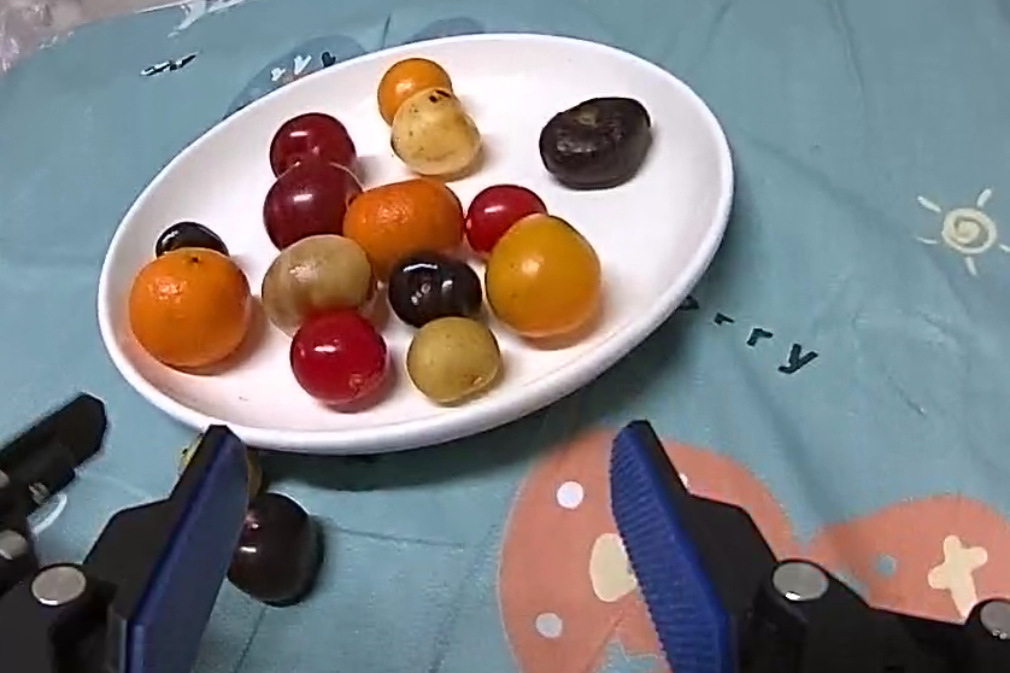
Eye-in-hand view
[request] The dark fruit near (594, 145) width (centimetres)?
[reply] 4.6 centimetres
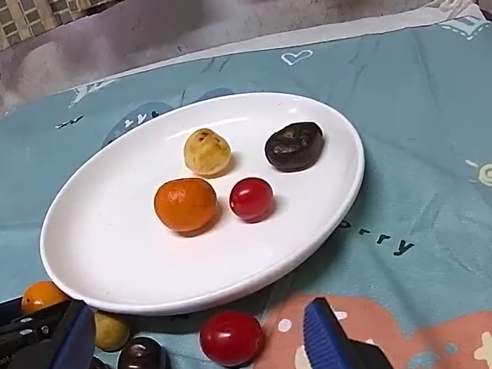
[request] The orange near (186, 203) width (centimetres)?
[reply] 4.5 centimetres
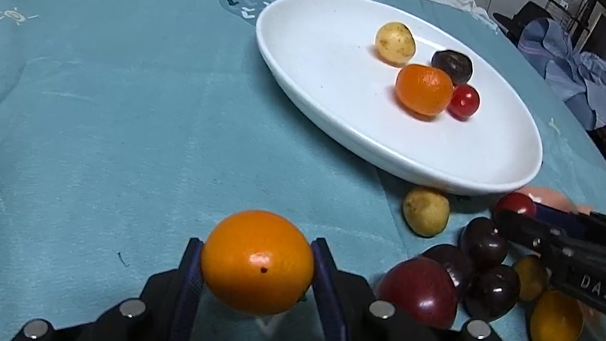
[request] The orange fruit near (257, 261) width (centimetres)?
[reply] 3.6 centimetres
